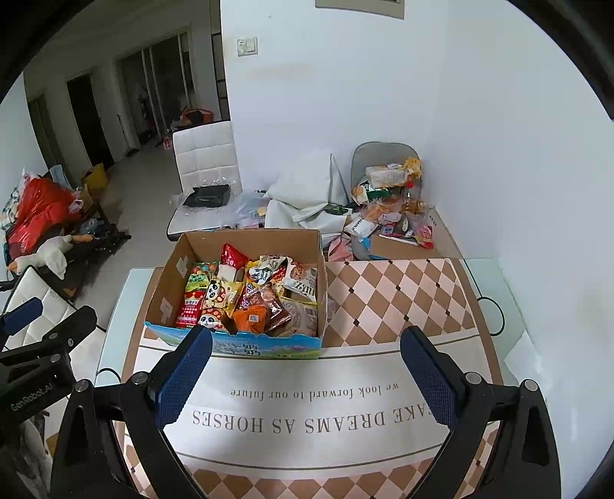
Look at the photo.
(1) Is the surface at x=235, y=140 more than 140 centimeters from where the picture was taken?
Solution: No.
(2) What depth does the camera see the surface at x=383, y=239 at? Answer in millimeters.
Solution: Estimated at 1012 millimeters.
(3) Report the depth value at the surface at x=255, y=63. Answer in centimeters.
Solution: Its depth is about 72.7 centimeters.
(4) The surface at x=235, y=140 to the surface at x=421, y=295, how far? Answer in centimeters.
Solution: I'd say 104.7 centimeters.
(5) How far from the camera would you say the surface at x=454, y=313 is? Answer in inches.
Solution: Maybe 19.2 inches.
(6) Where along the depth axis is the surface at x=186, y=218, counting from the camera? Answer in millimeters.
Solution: Around 1159 millimeters.
